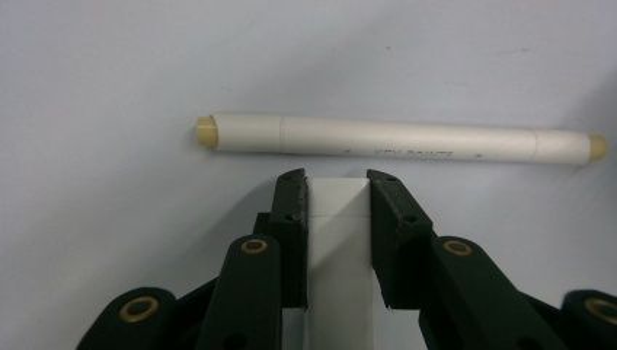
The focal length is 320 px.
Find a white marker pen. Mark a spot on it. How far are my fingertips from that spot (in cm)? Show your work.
Where the fingertips would meet: at (335, 196), depth ≈ 11.4 cm
White marker pen: at (240, 133), depth ≈ 10.8 cm
Forward = object depth − fingertip depth = 10.8 − 11.4 = -0.6 cm
Right of the fingertips ≈ -3.3 cm
Down from the fingertips ≈ -2.2 cm
Straight-line distance = √(forward² + right² + down²) = √((-0.6)² + (-3.3)² + (-2.2)²) = 4.0 cm
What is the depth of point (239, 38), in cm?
12.6
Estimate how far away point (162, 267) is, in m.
0.108
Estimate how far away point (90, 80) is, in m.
0.119
